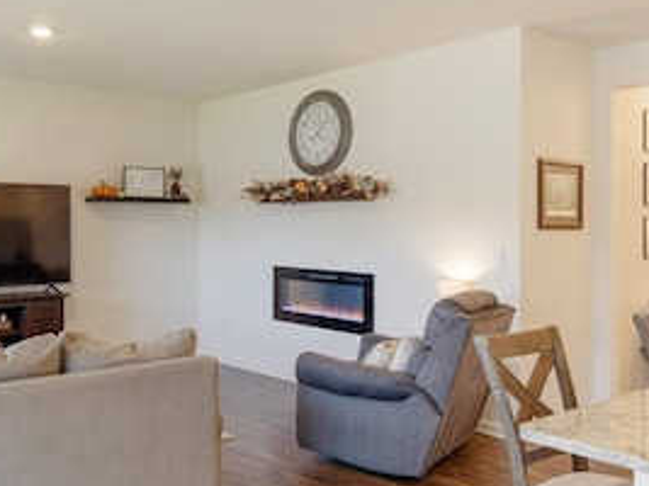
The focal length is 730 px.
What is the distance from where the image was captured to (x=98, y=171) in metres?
6.50

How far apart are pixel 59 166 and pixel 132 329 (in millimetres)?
1679

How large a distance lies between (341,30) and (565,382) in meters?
2.85

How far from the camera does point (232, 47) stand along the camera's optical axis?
5.04 m

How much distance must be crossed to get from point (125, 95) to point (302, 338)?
2.80 m

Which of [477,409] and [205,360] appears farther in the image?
[477,409]

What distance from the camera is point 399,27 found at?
4714 mm

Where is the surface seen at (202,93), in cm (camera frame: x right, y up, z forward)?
(-118, 143, 678)

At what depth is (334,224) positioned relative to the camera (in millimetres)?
6037

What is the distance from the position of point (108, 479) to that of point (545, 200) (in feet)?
11.4

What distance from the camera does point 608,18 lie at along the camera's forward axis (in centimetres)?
468

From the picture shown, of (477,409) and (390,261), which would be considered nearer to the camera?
(477,409)

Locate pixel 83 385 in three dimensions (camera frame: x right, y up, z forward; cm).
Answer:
(-92, -54, 268)

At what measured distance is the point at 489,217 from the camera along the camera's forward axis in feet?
16.6

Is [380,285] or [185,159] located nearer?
[380,285]

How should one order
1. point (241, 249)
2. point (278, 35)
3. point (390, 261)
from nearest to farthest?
point (278, 35), point (390, 261), point (241, 249)

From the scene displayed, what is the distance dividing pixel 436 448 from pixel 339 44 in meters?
2.72

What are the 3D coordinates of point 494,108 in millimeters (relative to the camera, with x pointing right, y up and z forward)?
(1072, 894, 5001)

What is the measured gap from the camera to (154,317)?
6.91m

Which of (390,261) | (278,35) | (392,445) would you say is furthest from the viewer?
(390,261)

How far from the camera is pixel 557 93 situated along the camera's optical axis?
5.19 m

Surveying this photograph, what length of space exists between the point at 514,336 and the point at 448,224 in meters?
2.76

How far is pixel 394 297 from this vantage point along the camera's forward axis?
561 centimetres
